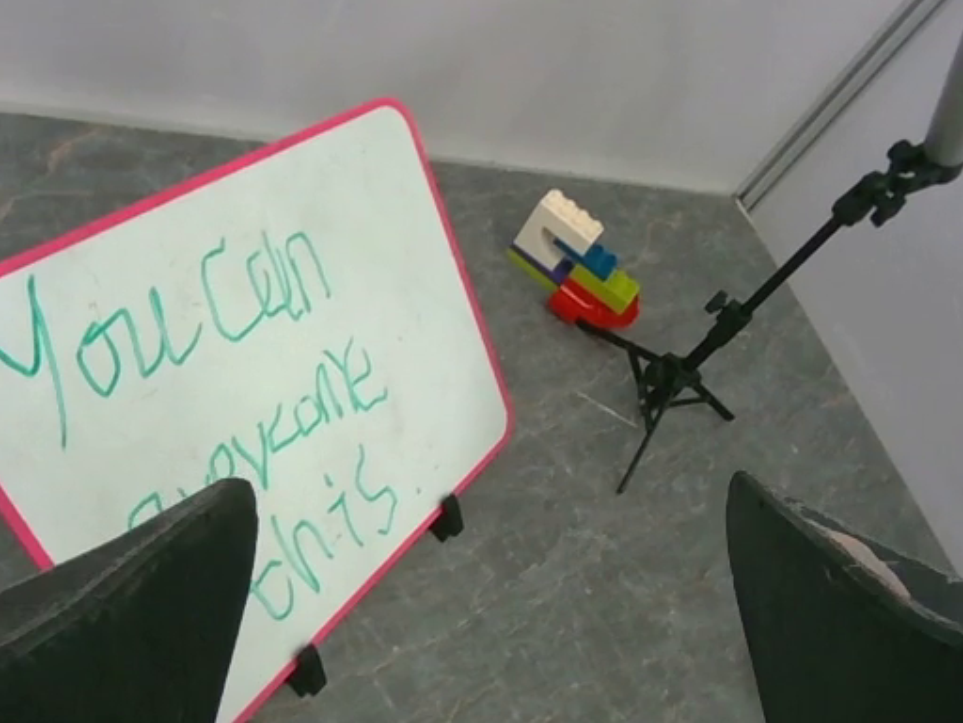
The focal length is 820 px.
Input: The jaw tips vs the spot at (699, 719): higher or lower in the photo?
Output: higher
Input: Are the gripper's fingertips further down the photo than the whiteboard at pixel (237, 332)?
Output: yes
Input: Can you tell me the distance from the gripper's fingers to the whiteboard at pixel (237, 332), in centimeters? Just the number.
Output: 34.3
